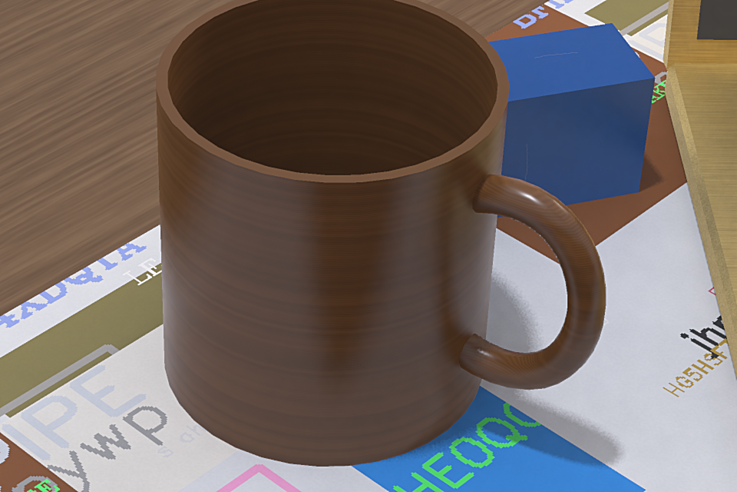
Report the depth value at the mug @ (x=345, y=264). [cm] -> About 51.5 cm
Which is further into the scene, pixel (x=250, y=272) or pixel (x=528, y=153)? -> Pixel (x=528, y=153)
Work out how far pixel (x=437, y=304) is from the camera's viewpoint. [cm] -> About 53.6 cm
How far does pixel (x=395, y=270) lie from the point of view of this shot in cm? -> About 52.0 cm
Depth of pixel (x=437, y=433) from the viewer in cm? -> About 56.7 cm
